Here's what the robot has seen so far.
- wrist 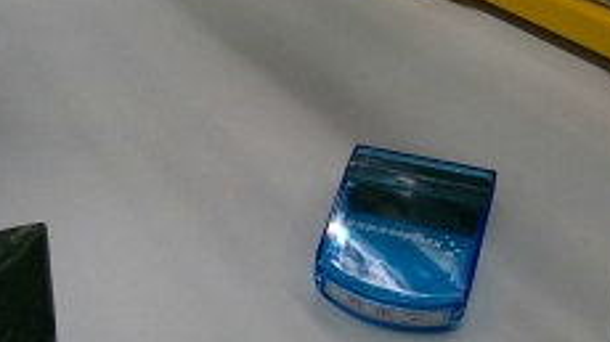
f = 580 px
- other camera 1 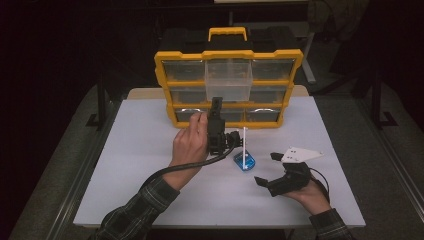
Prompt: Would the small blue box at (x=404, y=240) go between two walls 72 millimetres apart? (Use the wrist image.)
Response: Yes

